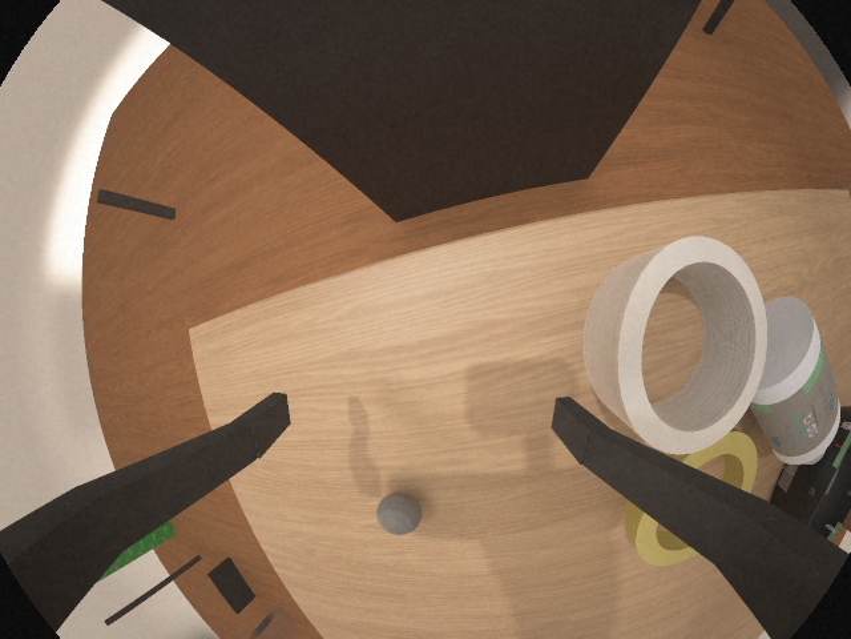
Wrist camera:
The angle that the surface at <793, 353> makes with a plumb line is 0°.
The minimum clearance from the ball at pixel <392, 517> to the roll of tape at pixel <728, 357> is 121 millimeters.
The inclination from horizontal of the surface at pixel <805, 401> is 29°.
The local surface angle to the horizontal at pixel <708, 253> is 0°.
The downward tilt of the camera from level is 78°.
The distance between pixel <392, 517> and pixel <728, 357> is 208 millimeters.
